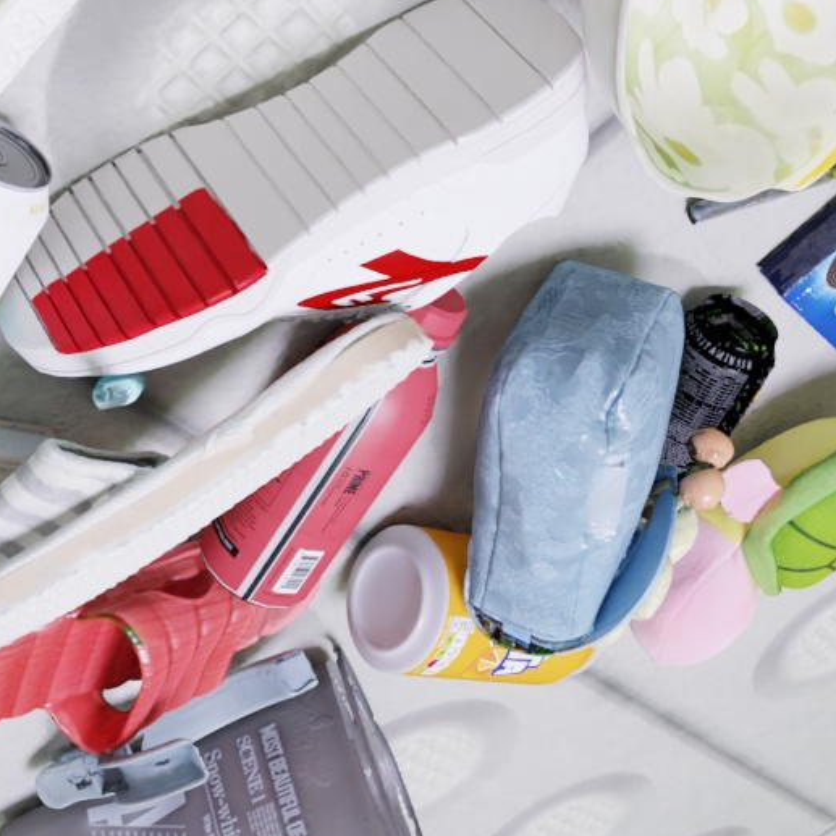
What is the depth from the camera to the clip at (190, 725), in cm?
79.9
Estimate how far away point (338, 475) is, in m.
0.647
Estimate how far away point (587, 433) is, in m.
0.658
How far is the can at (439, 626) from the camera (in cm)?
81.8
